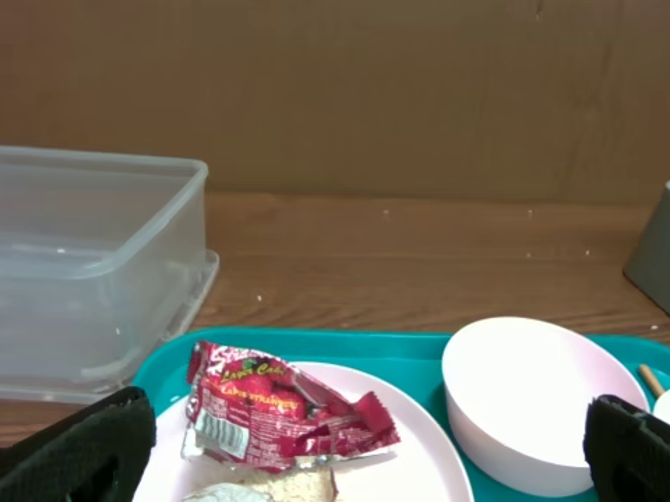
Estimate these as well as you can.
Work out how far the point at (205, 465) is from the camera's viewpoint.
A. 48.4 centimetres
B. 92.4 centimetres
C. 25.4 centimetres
C. 25.4 centimetres
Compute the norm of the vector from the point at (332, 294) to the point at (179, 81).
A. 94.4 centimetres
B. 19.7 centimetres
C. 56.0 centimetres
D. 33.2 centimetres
D. 33.2 centimetres
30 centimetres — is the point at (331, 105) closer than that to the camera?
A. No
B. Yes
A. No
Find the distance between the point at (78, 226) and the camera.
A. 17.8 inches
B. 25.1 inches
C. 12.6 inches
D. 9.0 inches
A. 17.8 inches
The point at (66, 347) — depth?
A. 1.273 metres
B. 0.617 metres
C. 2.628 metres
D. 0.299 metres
D. 0.299 metres
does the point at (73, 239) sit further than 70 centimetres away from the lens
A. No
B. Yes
A. No
